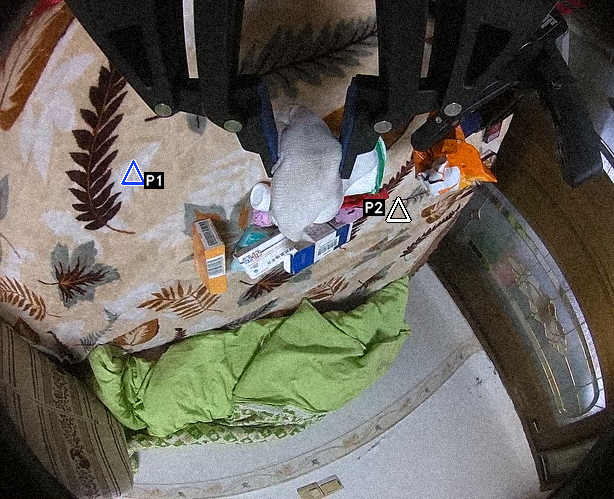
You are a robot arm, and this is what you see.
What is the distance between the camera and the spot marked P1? 16.2 cm
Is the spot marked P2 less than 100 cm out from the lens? yes
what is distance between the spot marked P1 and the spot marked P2 42.2 cm
